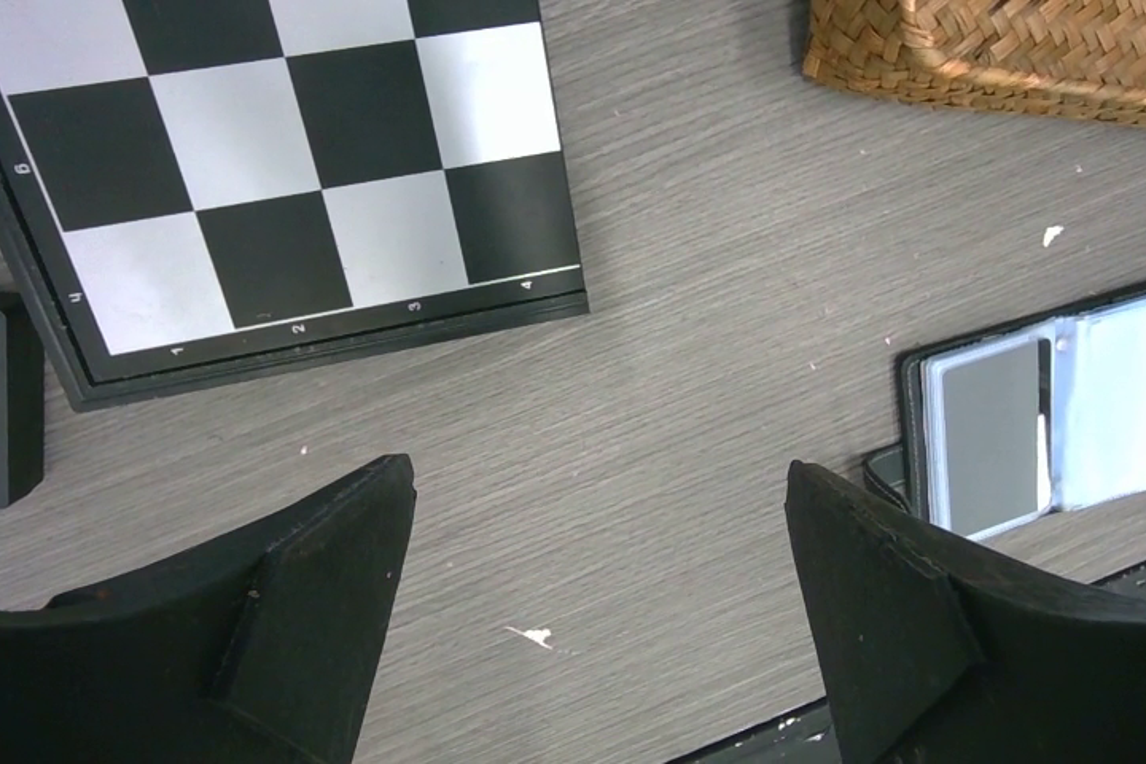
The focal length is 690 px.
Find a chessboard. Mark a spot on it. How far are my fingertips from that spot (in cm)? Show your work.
Where the fingertips would meet: pixel (594, 468), depth ≈ 14.9 cm
Chessboard: pixel (274, 163), depth ≈ 19.5 cm
Ahead = object depth - fingertip depth = 19.5 - 14.9 = 4.6 cm
Right of the fingertips ≈ -9.3 cm
Down from the fingertips ≈ -8.1 cm
Straight-line distance = sqrt(ahead^2 + right^2 + down^2) = sqrt(4.6^2 + (-9.3)^2 + (-8.1)^2) = 13.2 cm
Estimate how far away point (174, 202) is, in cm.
19.3
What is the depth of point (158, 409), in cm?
24.6
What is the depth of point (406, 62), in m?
0.194
